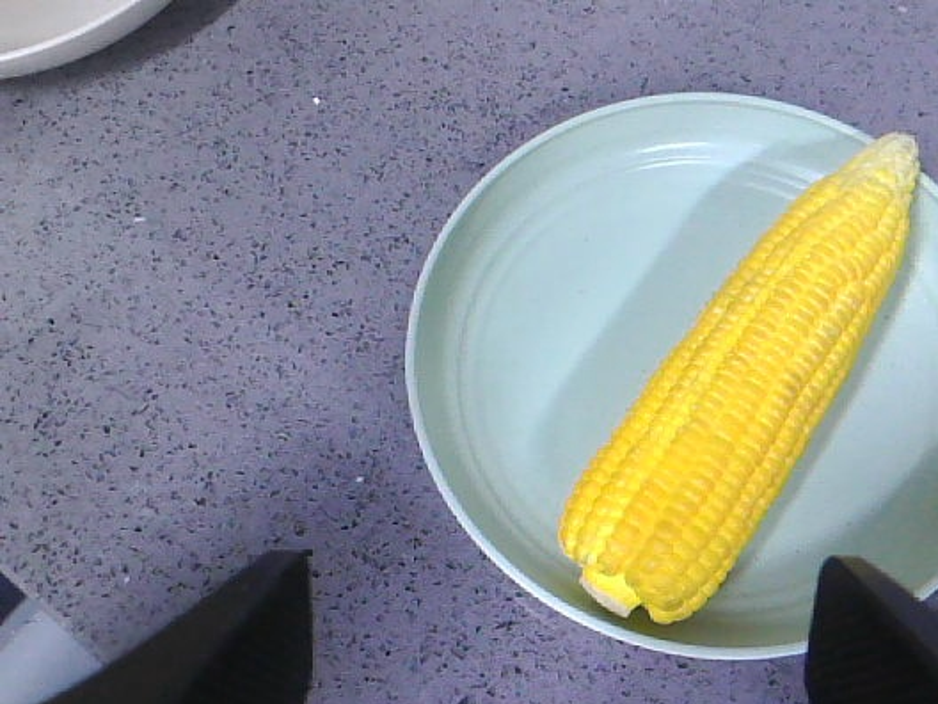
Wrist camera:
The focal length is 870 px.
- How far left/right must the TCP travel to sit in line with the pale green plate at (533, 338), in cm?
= left by 1.1
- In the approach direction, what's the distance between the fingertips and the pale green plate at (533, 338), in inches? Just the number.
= 7.5
